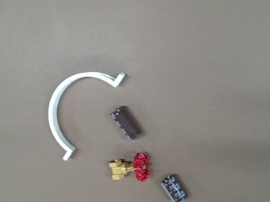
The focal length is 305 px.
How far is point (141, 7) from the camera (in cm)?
54.7
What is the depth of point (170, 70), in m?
0.552
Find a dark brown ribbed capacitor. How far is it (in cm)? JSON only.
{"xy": [126, 121], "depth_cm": 55.4}
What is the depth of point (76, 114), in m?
0.593
